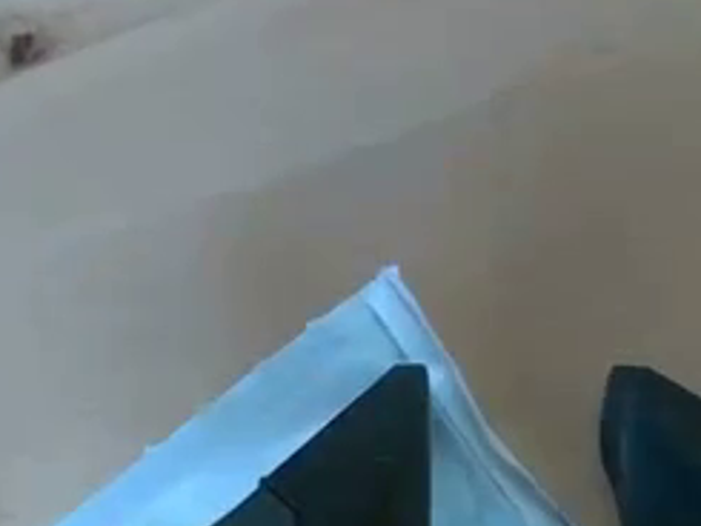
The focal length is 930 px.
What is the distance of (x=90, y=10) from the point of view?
114mm

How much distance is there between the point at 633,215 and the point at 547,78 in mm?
17

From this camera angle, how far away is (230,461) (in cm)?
11.6

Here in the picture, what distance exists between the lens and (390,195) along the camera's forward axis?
10.5cm

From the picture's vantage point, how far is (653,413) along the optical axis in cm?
9.0

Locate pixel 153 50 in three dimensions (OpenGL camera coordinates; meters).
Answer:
(-0.023, 0.025, -0.112)

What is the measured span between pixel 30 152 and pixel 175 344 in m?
0.030

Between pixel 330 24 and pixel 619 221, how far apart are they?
0.039 m

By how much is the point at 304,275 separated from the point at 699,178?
0.151 ft

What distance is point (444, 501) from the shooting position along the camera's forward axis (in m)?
0.108

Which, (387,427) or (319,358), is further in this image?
(319,358)

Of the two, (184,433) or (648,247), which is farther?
(184,433)

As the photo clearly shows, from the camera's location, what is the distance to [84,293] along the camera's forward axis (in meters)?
0.119

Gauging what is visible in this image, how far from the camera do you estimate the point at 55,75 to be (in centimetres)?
11.7

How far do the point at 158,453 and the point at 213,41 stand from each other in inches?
2.01

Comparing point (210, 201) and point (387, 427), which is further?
point (210, 201)

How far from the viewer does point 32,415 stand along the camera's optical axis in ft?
0.408

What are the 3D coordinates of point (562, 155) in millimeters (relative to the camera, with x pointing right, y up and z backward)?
(23, 12, -99)

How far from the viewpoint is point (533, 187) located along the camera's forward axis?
10.0 centimetres

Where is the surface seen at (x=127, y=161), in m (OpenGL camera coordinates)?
(-0.026, 0.012, -0.115)

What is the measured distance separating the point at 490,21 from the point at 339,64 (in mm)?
18
